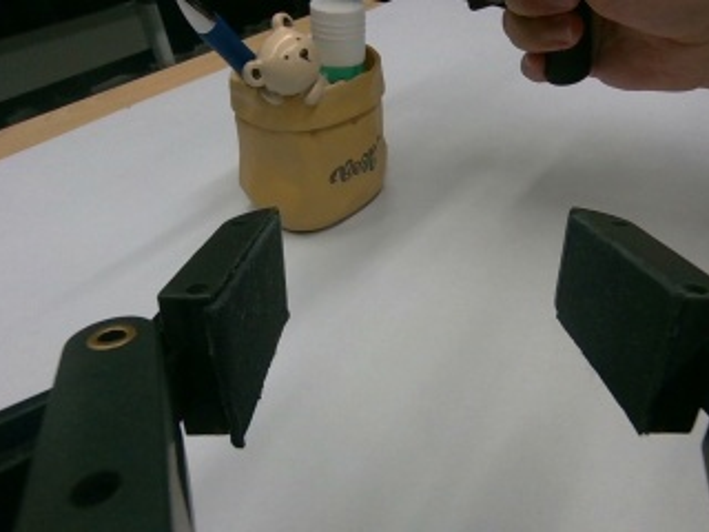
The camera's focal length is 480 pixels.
foreground pick, the tan paper-bag style holder at (311, 151) vs the surface at (628, 349): the surface at (628, 349)
the surface at (185, 47) behind the surface at (9, 76) (depth): 29.1 inches
more remote of the surface at (594, 251) and the surface at (114, 258): the surface at (114, 258)
viewer distance to the surface at (577, 289): 4.0 inches
sensor-to-surface at (348, 233) distance: 10.5 inches
